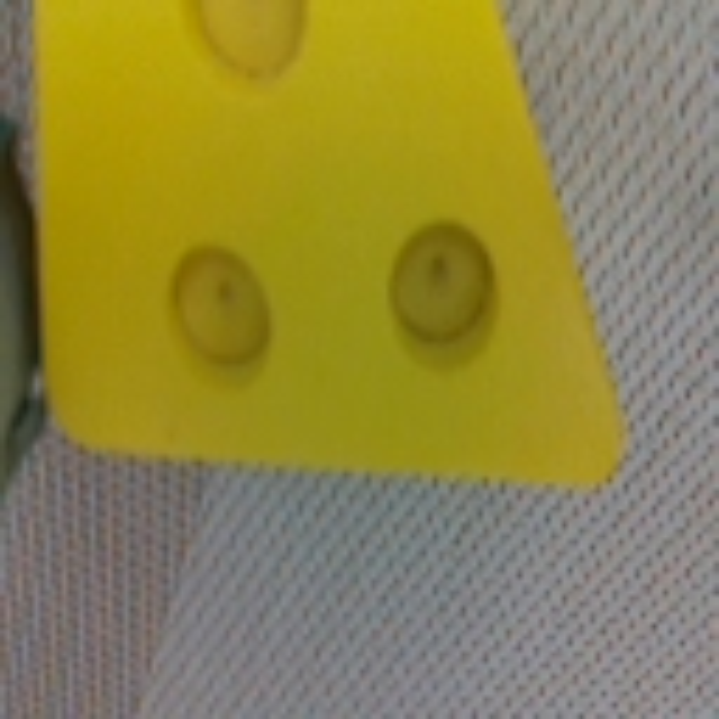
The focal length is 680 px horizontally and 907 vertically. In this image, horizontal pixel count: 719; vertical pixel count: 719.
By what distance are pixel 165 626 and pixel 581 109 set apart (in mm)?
82

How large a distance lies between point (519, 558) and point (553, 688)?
22mm

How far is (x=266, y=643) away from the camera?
4.32 inches

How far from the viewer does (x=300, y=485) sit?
101 millimetres

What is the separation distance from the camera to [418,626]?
0.366ft

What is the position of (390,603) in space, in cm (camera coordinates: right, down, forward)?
(0.5, 2.8, 11.0)

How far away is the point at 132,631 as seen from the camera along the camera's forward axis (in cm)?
10.7

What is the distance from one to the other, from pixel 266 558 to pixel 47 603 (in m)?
0.03

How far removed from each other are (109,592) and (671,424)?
8.7cm

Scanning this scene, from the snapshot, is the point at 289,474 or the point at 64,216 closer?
the point at 64,216

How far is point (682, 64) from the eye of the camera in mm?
86

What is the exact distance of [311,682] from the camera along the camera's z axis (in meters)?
0.11

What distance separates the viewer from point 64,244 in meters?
0.07

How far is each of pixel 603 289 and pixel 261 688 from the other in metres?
0.07

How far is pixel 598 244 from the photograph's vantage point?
92mm

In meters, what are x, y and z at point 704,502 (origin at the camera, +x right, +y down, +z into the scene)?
(0.054, 0.016, 0.108)

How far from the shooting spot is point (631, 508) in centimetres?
10.8

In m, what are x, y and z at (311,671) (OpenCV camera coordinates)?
(-0.008, 0.037, 0.112)

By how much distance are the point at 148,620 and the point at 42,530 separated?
0.02 meters

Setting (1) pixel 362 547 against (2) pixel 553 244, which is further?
(1) pixel 362 547

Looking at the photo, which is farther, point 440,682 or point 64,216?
point 440,682
